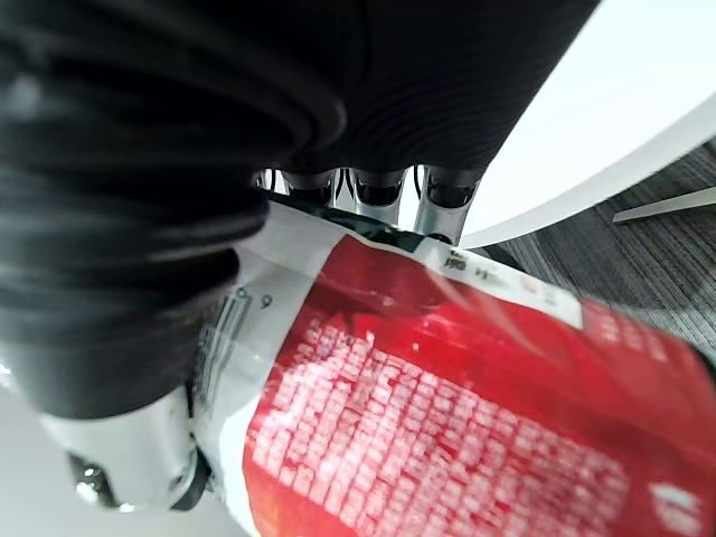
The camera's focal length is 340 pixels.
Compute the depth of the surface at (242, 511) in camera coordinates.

The depth is 7.2 centimeters.

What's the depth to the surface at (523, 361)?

Around 6.4 centimeters.

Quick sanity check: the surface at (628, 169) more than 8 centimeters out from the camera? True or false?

true

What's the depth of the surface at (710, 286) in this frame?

I'd estimate 53.0 centimeters.

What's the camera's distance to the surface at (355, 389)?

Somewhere near 6.5 centimeters.

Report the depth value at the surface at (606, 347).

Somewhere near 6.6 centimeters.

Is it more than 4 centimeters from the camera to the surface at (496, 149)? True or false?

true

